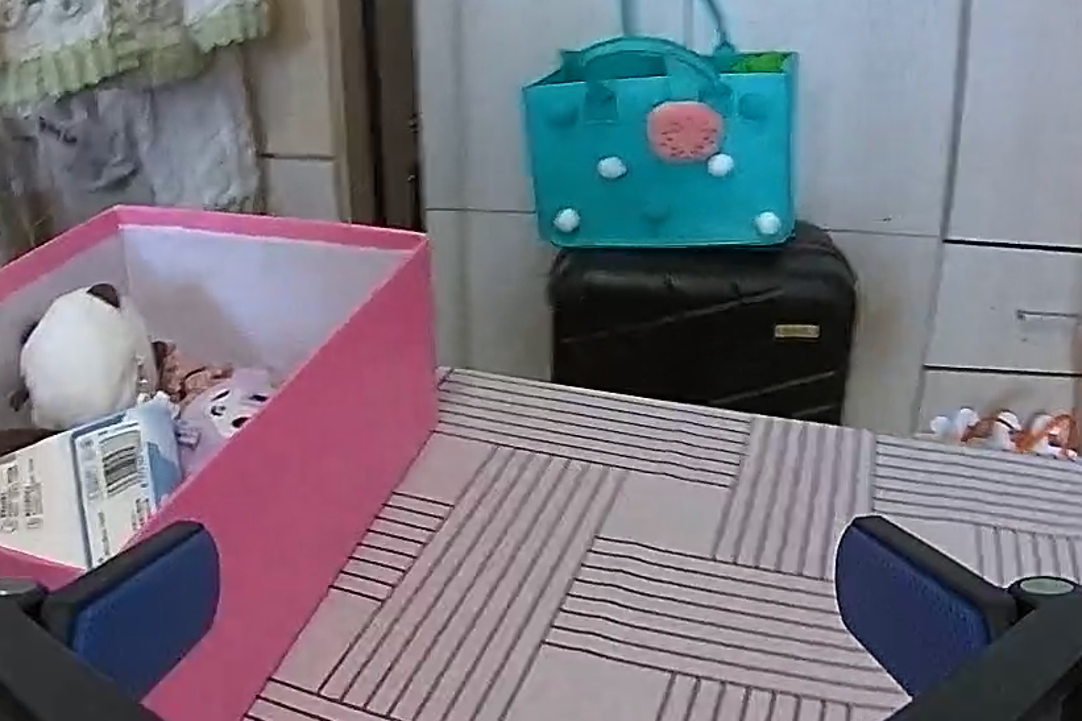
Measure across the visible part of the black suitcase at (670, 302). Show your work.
Real size ≈ 35.5 cm
Edge pixels: (547, 285), (855, 329)
Size in pixels = √((855 − 547)² + (329 − 285)²) = 311 px
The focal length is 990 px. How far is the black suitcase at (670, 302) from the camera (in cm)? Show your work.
Depth = focal length × real size / size in pixels = 990 × 35.5 / 311 = 113.0 cm
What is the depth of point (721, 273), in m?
1.092
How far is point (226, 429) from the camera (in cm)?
43.7
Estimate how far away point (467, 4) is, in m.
1.228
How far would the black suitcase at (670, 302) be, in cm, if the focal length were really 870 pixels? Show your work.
Depth = focal length × real size / size in pixels = 870 × 35.5 / 311 = 99.3 cm
